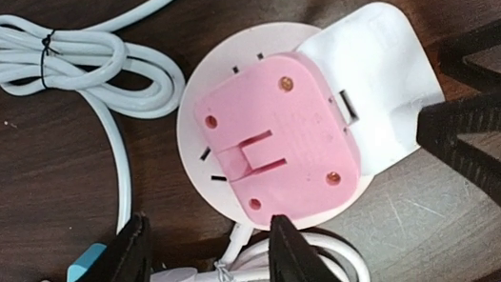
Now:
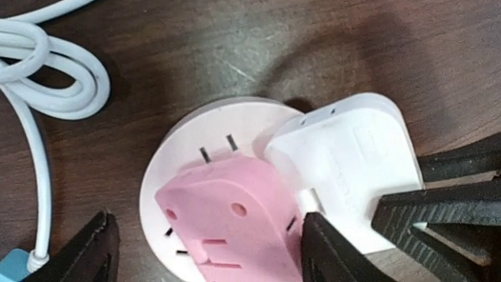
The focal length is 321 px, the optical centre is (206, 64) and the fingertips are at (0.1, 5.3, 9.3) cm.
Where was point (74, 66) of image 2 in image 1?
[151, 68]
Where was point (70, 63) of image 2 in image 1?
[146, 66]
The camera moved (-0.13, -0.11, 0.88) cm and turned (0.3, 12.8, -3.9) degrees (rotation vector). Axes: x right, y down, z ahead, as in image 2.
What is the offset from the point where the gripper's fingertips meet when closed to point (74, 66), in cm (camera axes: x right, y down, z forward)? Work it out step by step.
Match in image 1: (151, 68)
Lens distortion: small
Corrected for the turn = (151, 68) rotated by (-0.3, -12.8, 3.9) degrees = (73, 63)
Parallax in y = 63 - 66 = -3 px, too small to triangulate
Depth ≈ 15.2 cm
Right of the camera ≈ -6.6 cm
Down from the camera ≈ 0.1 cm
From the fingertips = (right, down, depth) - fingertips = (-6.6, 0.1, 15.2) - (0.1, 5.3, 9.3) = (-6.7, -5.2, 5.9) cm
Would closing now pinch that exact spot? no
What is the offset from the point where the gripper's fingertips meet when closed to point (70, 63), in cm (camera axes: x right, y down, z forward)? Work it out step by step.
Match in image 1: (146, 66)
Lens distortion: small
Corrected for the turn = (146, 66) rotated by (-0.3, -12.8, 3.9) degrees = (67, 61)
Parallax in x = 67 - 70 = -3 px, too small to triangulate
Depth ≈ 15.2 cm
Right of the camera ≈ -6.9 cm
Down from the camera ≈ -0.1 cm
From the fingertips = (right, down, depth) - fingertips = (-6.9, -0.1, 15.2) - (0.1, 5.3, 9.3) = (-7.0, -5.4, 5.9) cm
Would closing now pinch that exact spot? no
